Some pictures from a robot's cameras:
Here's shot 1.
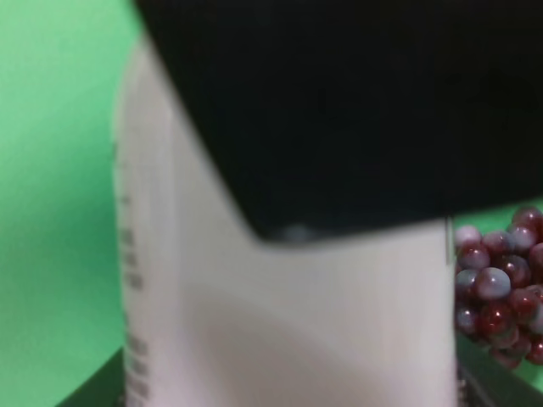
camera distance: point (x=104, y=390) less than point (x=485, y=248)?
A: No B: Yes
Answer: B
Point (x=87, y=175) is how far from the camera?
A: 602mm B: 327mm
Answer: B
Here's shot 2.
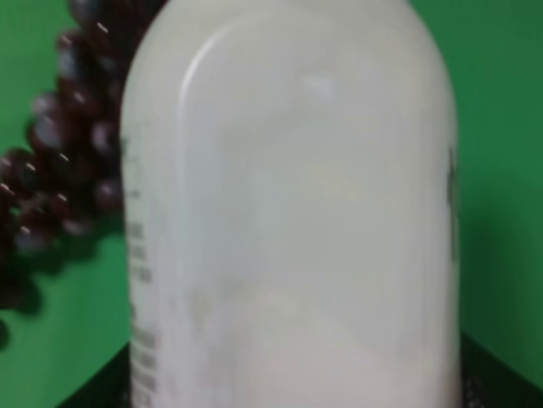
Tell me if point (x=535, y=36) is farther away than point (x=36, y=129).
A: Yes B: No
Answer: A
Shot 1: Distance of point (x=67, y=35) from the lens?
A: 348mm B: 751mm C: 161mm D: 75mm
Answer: A
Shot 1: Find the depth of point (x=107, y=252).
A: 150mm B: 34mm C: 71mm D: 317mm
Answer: D
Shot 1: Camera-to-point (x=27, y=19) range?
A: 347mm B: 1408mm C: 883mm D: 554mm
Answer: A
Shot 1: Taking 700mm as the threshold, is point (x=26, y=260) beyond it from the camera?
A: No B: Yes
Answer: A
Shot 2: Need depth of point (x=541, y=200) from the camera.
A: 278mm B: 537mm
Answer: A
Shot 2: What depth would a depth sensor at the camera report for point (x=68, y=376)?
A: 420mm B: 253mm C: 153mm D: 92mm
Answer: D
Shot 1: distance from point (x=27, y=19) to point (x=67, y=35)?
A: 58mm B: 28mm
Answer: B
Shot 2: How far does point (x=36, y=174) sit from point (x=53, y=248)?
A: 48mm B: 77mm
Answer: A
